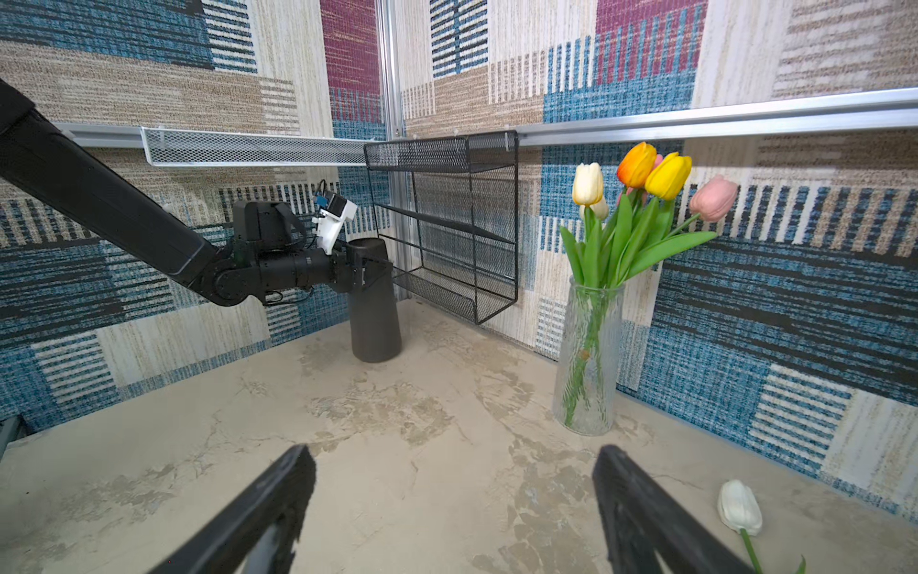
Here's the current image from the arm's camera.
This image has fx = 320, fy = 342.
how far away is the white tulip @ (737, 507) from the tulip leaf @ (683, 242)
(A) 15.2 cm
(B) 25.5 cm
(B)
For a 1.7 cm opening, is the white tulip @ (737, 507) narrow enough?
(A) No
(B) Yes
(A)
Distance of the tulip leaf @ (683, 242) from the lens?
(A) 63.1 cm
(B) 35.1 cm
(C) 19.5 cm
(B)
